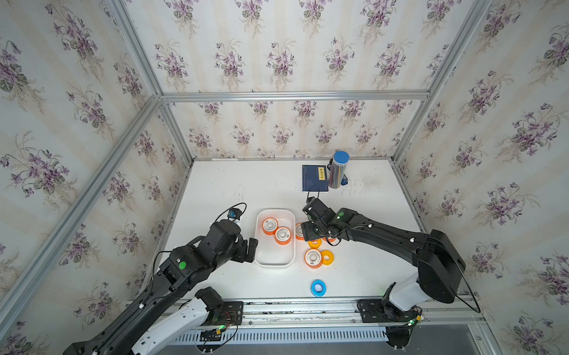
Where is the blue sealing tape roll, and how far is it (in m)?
(318, 288), 0.803 m
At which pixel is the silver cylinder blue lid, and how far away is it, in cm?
(336, 167), 98.7 cm
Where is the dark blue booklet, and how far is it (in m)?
(314, 177), 1.140 m
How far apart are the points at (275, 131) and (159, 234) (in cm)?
74.4
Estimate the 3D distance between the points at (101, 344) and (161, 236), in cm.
63.9
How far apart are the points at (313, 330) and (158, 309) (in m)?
0.518
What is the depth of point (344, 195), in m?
1.083
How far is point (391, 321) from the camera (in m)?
0.724
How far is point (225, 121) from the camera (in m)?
1.095
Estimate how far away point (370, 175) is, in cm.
116.2
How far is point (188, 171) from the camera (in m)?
1.240
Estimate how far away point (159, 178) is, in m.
0.993
